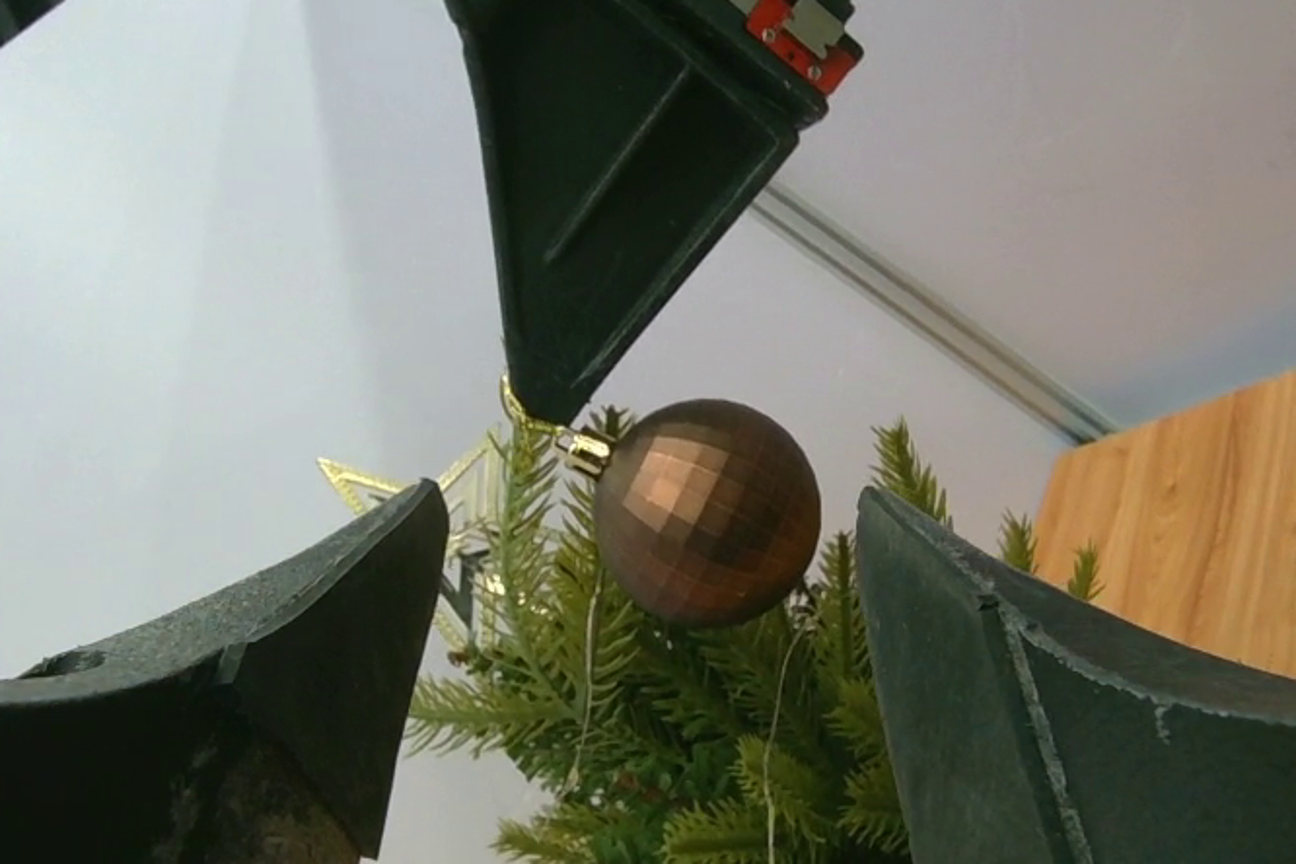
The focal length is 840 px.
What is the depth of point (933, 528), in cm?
12.3
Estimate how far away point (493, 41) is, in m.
0.150
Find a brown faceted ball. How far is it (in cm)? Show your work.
Location: (707, 489)
Opposite edges: (594, 512), (820, 512)
Size in the image = 820 - 594 = 226 px
Physical size ~ 4.5 cm
Distance from the camera = focal length * physical size / size in the image = 840 * 4.5 / 226 = 16.7 cm
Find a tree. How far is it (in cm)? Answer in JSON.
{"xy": [695, 736], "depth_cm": 20.4}
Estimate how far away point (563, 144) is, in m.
0.159
